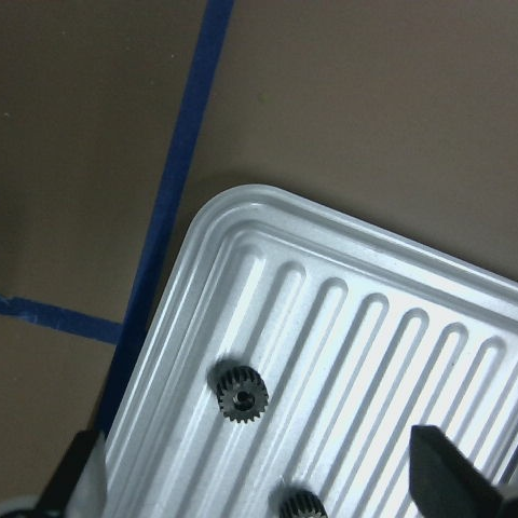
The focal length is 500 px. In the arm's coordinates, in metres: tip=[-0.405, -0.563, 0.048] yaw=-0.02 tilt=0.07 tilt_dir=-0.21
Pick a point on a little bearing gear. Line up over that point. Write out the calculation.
Little bearing gear: at (242, 393)
Spot straight below the gripper: (238, 383)
Offset right in the image: about 0.002 m
Offset up in the image: about -0.007 m
Image right, in the arm's axes = (cos(yaw), sin(yaw)) = (cos(-0.02), sin(-0.02)) = (1.000, -0.020)
Image up, in the arm's axes = (-sin(yaw), cos(yaw)) = (0.020, 1.000)
Move = offset right * image right + offset up * image up = 0.002 * (1.000, -0.020) + (-0.007) * (0.020, 1.000) = (0.002, -0.007) m
Goal = tip + move = (-0.405, -0.563) + (0.002, -0.007) = (-0.403, -0.570) m
Length of the move = sqrt(0.002^2 + (-0.007)^2) = 0.007 m
Already lined up (within 0.02 m)? 0.007 < 0.02, so yes
